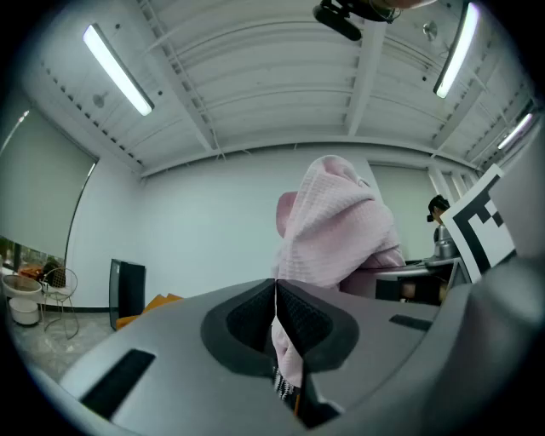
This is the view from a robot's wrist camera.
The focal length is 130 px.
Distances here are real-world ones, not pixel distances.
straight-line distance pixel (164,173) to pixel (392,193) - 13.0 feet.
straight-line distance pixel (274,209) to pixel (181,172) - 5.8 feet.
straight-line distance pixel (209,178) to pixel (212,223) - 2.4 feet.
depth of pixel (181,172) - 6.1 feet.
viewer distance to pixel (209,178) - 5.7 feet.
